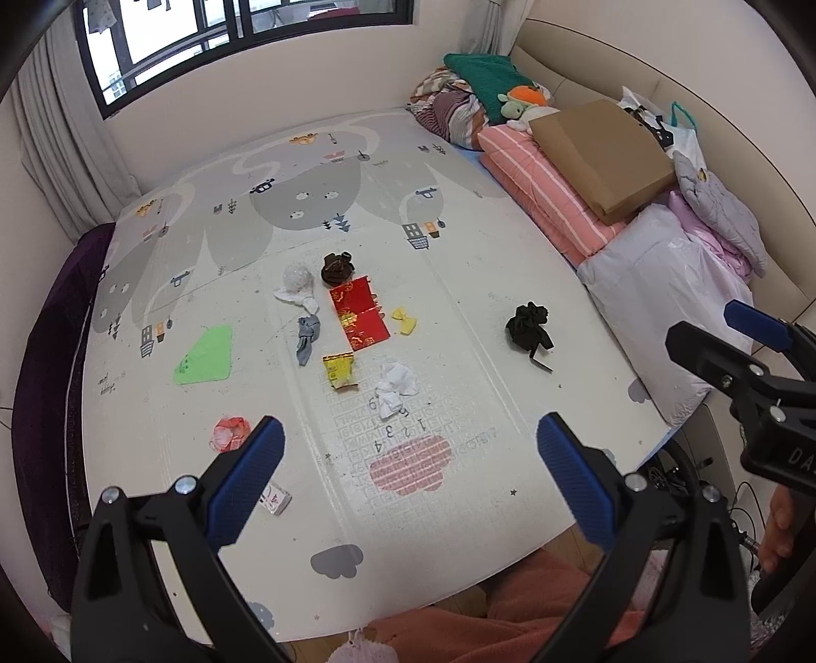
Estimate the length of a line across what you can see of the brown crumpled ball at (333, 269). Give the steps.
Actual size ≈ 7.8 cm
Edge pixels: (321, 273), (353, 264)
Size in pixels = √((353 − 321)² + (273 − 264)²) = 33 px
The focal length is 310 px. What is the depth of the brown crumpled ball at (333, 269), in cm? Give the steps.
Distance from the camera = focal length × actual size ÷ size in pixels = 310 × 7.8 ÷ 33 = 73.3 cm
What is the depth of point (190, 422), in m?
0.566
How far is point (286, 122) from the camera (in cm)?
117.0
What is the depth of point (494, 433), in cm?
59.6
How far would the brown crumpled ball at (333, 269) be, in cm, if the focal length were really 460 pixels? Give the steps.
Distance from the camera = focal length × actual size ÷ size in pixels = 460 × 7.8 ÷ 33 = 108.7 cm
